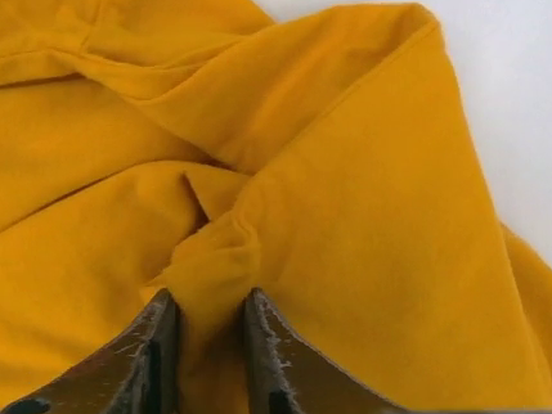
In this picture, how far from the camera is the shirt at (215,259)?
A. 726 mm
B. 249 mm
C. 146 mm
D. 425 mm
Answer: C.
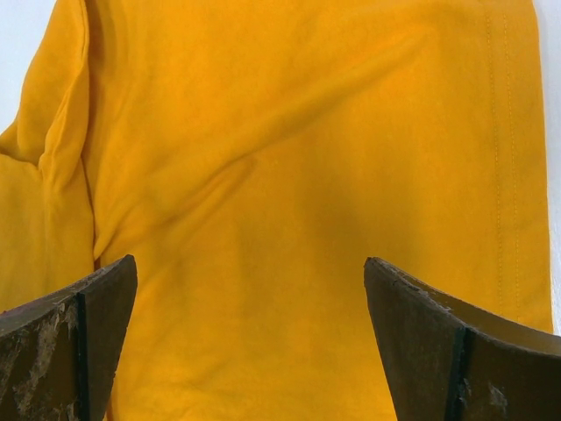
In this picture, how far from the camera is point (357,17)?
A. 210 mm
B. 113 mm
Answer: A.
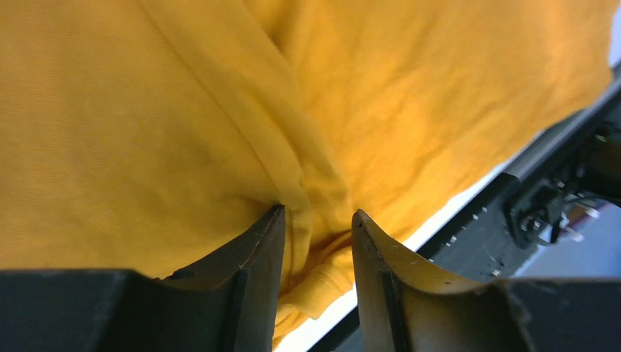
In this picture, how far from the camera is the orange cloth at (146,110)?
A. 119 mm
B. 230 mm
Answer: A.
